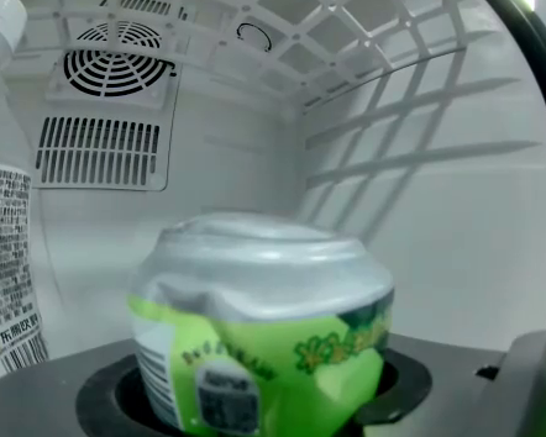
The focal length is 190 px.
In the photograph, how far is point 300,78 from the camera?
12.8cm

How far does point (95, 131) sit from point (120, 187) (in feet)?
0.142

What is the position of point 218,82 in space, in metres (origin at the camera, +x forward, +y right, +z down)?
(0.141, -0.046, -0.121)

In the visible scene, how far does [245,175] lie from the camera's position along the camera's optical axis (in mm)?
158

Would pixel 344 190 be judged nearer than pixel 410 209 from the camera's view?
No

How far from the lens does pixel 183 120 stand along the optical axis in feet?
0.413

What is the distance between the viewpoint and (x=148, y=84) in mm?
100

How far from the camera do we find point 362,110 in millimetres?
130

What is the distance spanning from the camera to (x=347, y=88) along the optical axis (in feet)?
0.448

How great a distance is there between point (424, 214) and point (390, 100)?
82mm

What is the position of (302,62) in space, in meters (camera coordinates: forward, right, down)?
(0.114, 0.023, -0.113)

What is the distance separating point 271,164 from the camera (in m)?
0.172

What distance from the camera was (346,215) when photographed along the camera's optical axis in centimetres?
14.3

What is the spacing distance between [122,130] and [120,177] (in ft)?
0.110

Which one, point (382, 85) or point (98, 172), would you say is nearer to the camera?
point (98, 172)

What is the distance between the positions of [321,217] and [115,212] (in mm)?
158

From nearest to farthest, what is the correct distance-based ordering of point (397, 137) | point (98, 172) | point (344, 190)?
point (98, 172) < point (397, 137) < point (344, 190)

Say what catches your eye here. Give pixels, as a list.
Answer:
- fan vent [116,70]
- dented green drink can [256,338]
